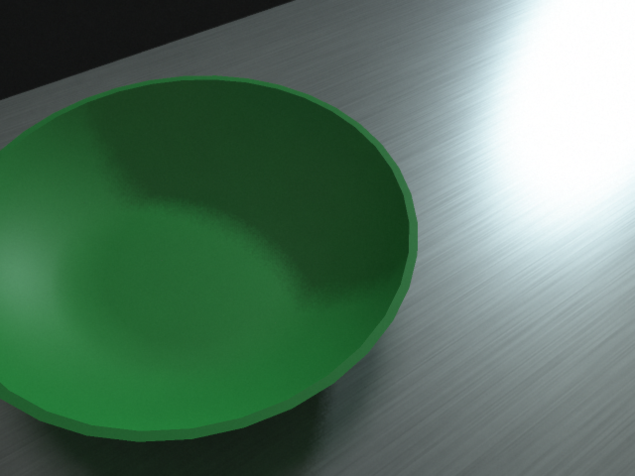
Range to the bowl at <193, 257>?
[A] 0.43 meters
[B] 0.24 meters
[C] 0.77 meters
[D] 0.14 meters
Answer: [B]
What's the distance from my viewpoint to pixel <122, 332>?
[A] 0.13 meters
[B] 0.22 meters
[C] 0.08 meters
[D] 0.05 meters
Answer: [B]
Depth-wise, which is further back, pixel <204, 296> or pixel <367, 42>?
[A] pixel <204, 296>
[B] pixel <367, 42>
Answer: [B]
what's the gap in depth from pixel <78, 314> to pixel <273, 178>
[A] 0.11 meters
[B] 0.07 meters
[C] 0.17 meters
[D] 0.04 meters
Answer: [D]
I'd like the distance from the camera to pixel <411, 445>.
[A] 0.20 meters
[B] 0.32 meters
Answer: [A]
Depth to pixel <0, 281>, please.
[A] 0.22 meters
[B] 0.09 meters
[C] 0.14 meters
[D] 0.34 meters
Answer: [A]
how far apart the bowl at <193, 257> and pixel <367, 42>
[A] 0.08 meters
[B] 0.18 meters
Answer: [B]
